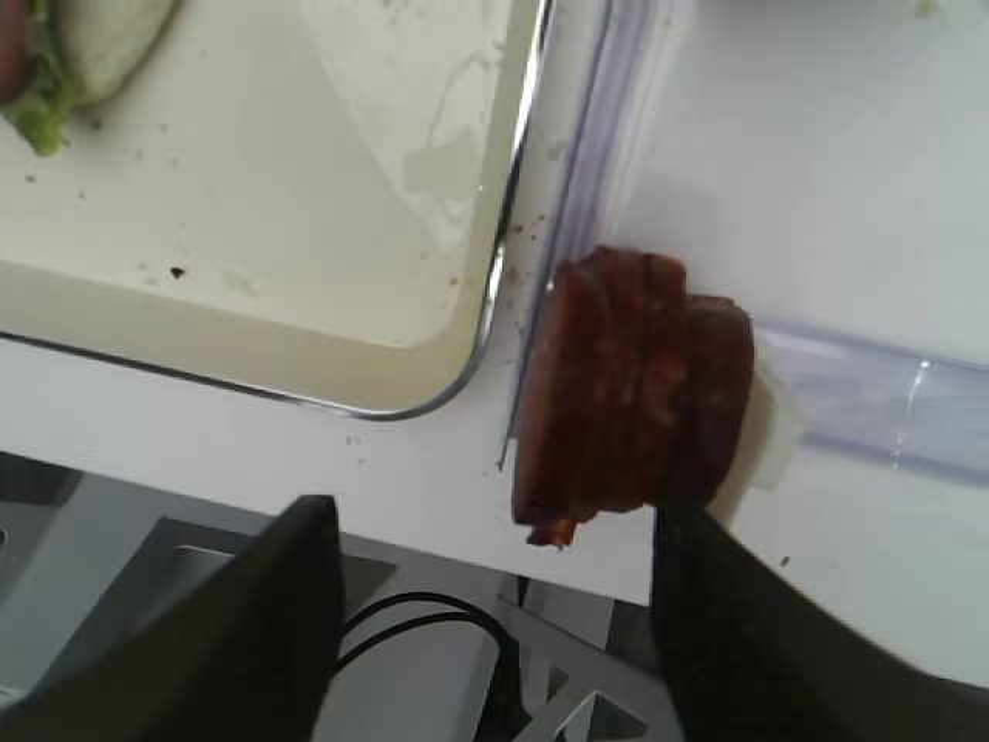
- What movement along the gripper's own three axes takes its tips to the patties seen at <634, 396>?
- The move is 2.7 cm right, 1.1 cm up and 3.5 cm forward.
